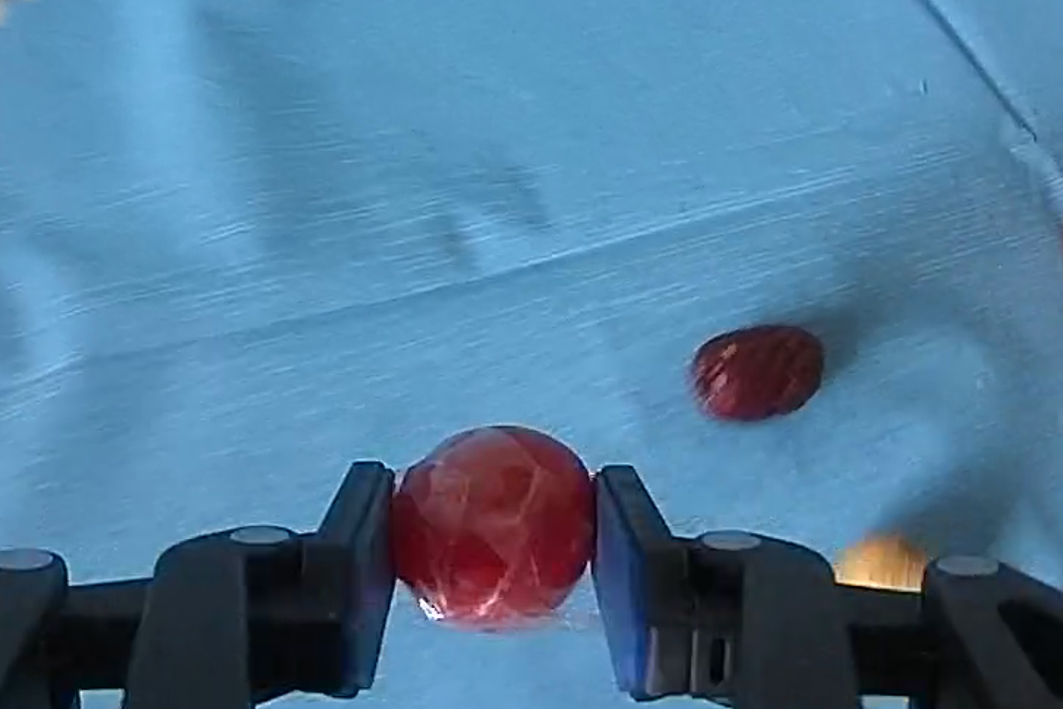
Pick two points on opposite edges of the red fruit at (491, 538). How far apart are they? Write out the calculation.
Physical size ≈ 2.6 cm
Opposite edges: (491, 428), (491, 627)
Size in the image = 627 - 428 = 199 px
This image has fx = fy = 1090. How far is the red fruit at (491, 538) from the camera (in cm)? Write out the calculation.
Depth = focal length × physical size / size in the image = 1090 × 2.6 / 199 = 14.2 cm
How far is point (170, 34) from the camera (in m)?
0.30
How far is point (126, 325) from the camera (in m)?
0.25
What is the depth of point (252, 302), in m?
0.25
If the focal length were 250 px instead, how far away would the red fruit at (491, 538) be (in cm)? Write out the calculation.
Depth = focal length × physical size / size in the image = 250 × 2.6 / 199 = 3.3 cm
